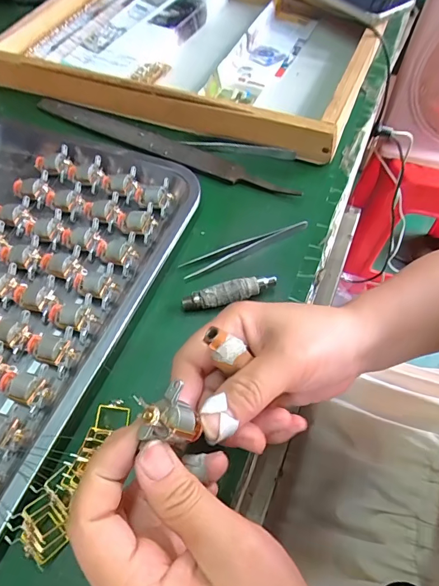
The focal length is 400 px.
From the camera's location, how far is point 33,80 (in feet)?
1.435

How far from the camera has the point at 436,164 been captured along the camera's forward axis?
0.839 meters

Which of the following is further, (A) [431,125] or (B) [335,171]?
(A) [431,125]

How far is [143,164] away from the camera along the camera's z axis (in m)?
0.372

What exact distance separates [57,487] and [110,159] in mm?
286

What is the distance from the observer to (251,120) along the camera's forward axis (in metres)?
0.373

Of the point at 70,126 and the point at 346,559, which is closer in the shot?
the point at 346,559

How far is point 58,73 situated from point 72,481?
1.311 ft

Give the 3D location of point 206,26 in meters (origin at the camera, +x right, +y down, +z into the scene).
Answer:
(-0.018, -0.364, 0.544)

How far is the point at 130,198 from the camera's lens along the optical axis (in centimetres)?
35.4

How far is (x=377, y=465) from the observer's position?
0.368 m

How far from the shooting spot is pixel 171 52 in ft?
1.680

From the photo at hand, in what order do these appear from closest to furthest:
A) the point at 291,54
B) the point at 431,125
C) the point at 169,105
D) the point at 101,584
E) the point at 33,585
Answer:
the point at 101,584
the point at 33,585
the point at 169,105
the point at 291,54
the point at 431,125

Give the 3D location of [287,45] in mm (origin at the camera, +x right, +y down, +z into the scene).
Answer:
(84, -307, 493)

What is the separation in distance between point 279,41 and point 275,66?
0.069 meters

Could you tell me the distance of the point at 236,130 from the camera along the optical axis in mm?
386

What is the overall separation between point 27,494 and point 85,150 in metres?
0.304

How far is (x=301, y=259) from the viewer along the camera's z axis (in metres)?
0.322

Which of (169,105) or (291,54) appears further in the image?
(291,54)

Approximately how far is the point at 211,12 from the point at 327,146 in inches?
13.49

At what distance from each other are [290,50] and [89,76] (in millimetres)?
249

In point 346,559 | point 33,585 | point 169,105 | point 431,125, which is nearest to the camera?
point 33,585

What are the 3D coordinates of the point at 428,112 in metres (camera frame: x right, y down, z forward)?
(0.400, -0.344, 0.760)
